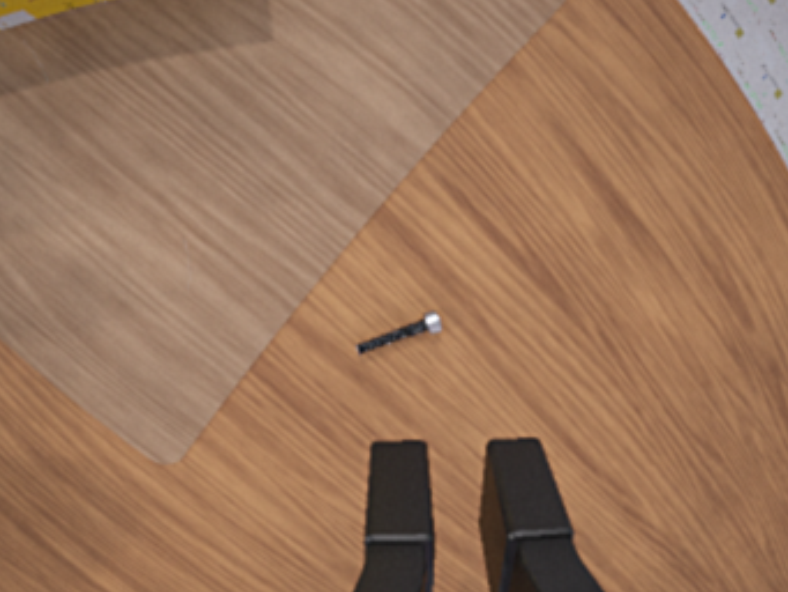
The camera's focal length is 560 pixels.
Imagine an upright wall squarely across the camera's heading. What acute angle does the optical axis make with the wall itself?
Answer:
Approximately 12°
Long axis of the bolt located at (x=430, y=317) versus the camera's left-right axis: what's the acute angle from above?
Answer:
Approximately 19°
